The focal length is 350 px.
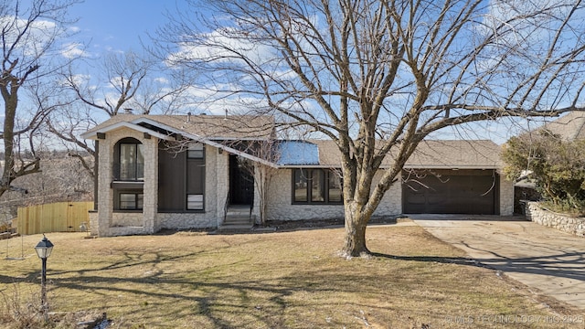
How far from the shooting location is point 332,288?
251 inches

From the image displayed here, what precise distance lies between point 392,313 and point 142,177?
1284 centimetres

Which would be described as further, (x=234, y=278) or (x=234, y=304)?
(x=234, y=278)

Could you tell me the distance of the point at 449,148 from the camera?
17.7 metres

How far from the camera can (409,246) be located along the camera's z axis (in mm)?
9953

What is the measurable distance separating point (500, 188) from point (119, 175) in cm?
1728

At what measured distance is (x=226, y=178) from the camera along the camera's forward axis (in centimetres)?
1516

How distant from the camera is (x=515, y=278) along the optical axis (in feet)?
23.1

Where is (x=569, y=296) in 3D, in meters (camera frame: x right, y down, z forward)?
(4.74, 2.27, 6.01)

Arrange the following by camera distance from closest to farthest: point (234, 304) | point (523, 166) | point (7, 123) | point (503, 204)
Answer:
1. point (234, 304)
2. point (7, 123)
3. point (523, 166)
4. point (503, 204)

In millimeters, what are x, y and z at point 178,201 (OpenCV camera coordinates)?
(-4996, 1625, 15375)

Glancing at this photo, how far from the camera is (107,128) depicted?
1443 cm

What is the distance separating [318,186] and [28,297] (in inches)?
471

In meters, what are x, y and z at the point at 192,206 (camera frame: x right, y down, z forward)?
(-4.41, 1.87, 15.42)

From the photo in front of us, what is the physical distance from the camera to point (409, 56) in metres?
6.16

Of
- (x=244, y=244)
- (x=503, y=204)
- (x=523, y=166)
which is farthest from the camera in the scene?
(x=503, y=204)

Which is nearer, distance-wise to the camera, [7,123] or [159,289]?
[159,289]

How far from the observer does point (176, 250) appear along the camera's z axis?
34.7 feet

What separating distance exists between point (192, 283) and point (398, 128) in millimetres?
5402

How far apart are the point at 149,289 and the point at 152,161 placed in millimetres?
8944

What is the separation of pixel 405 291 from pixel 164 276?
5.06 metres

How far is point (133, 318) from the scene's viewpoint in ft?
17.1

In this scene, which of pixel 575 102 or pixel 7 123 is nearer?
pixel 575 102
